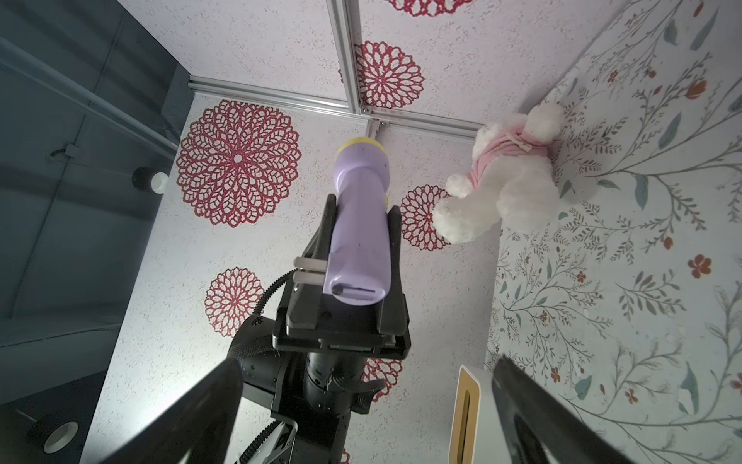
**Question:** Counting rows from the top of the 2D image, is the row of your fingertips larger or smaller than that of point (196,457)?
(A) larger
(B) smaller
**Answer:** B

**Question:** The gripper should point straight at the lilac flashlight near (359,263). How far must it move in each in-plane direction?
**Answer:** 0.5 cm left, then 1.5 cm up.

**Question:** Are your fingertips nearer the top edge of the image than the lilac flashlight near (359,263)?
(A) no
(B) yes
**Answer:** A

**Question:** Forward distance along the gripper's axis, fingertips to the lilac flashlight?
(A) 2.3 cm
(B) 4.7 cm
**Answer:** B

